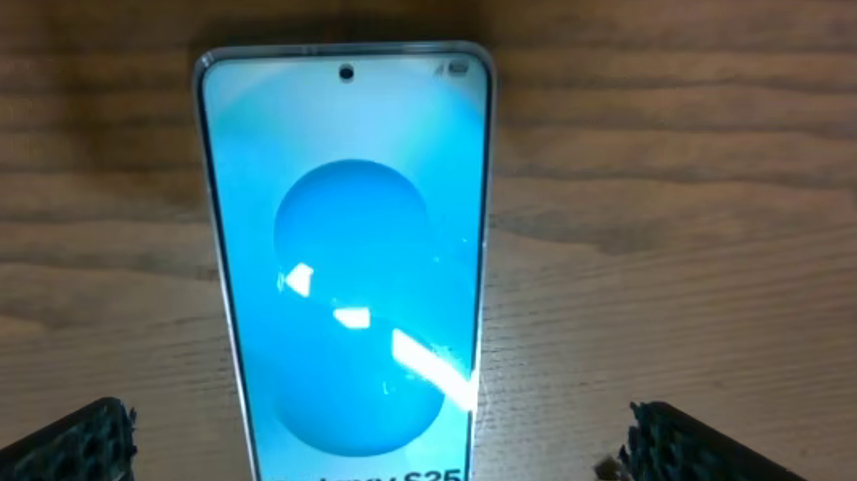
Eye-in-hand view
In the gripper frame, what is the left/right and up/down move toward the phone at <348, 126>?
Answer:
left by 0.3in and up by 1.7in
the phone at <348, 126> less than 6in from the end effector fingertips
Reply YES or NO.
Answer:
YES
